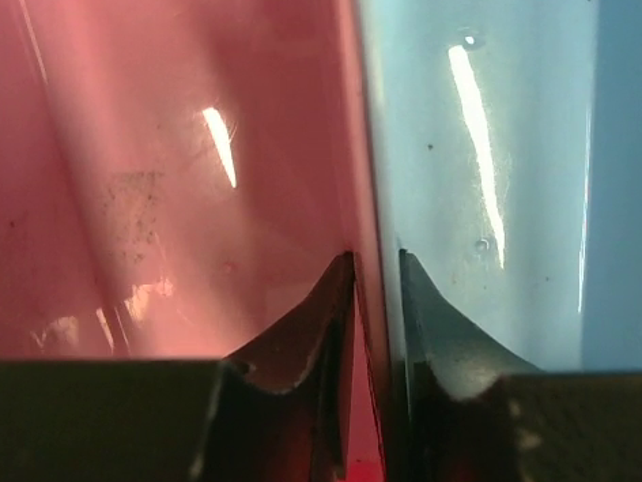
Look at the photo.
tool tip to the pink bin at (196, 233), distance please
Round it.
=> Approximately 6 cm.
